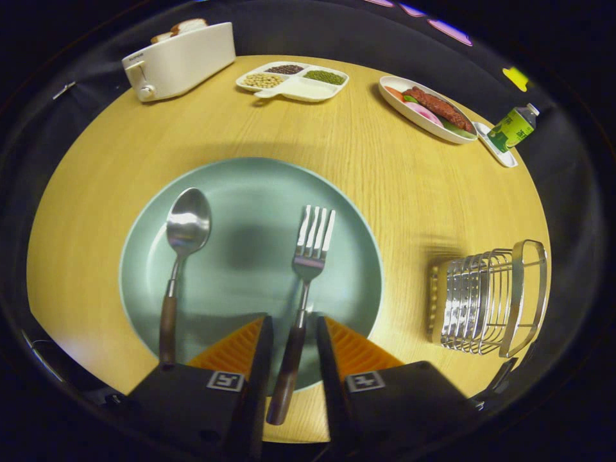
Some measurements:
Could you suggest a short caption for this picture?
Robot gripper reaching for a fork
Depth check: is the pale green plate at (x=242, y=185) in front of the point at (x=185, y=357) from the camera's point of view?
No.
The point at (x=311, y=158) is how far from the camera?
20.4cm.
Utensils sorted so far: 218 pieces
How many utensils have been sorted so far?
218 pieces
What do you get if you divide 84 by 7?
12
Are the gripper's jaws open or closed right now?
Open
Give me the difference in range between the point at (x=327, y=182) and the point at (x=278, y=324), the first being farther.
2.4cm.
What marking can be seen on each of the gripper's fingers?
A small black-and-white square marker
